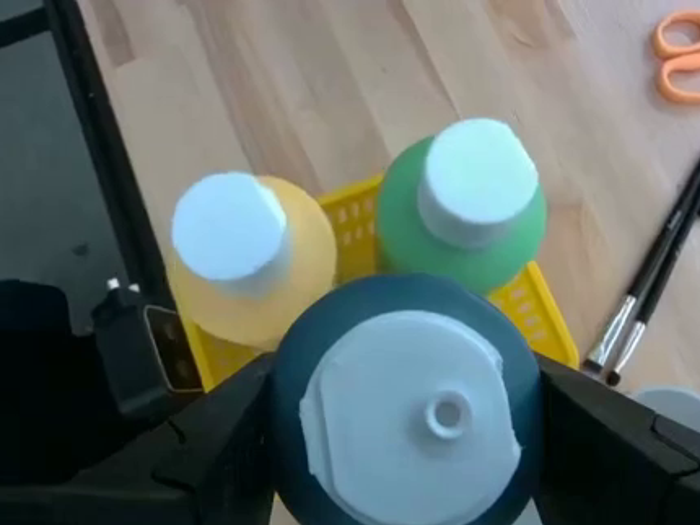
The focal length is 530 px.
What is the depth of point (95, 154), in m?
0.30
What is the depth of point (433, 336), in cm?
7.4
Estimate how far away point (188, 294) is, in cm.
14.7
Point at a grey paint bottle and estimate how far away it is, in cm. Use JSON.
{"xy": [406, 414], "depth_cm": 7.3}
